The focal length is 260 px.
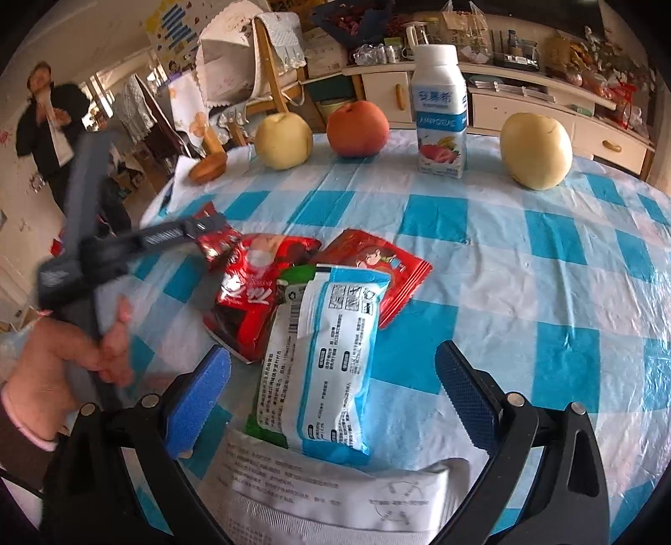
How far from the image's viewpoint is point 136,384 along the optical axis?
6.66 inches

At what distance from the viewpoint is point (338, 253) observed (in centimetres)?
17.1

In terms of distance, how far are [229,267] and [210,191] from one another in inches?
9.51

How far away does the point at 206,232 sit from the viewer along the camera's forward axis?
0.665 ft

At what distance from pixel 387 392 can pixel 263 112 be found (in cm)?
192.7

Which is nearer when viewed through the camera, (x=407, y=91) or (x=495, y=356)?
(x=495, y=356)

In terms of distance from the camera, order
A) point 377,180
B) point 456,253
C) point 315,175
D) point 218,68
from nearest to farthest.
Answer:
point 456,253, point 377,180, point 315,175, point 218,68

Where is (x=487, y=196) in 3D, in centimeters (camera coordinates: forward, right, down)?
(19.8, 14.3, -7.1)

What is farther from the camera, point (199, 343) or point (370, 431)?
point (199, 343)

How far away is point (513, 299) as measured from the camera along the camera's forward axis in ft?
0.445

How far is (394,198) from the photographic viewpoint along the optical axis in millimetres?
227

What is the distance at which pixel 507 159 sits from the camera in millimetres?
190

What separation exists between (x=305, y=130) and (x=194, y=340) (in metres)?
0.272

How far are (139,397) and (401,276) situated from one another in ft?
0.774

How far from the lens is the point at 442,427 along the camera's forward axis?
0.106m

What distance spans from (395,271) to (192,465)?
7.41 inches

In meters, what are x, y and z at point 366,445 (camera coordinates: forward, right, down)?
(0.110, 0.018, 0.088)

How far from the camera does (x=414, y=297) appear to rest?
0.160m

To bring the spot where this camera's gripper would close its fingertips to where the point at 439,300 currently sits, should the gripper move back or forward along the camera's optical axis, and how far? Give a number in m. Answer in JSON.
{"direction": "forward", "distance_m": 0.023}

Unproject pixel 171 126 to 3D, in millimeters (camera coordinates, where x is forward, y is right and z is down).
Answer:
(1009, -852, -784)

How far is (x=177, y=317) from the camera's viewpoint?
0.207 meters

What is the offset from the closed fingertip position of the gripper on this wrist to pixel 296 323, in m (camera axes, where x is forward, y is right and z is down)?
(0.007, -0.020, -0.010)

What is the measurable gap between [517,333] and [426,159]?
7.33 inches

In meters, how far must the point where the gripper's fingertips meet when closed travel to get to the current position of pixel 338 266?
0.045

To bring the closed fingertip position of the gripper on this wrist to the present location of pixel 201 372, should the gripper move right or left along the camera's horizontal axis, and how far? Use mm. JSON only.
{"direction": "left", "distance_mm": 52}

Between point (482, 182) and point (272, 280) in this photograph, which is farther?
point (482, 182)

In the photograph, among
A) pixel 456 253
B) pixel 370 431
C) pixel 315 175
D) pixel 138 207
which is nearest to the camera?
pixel 370 431
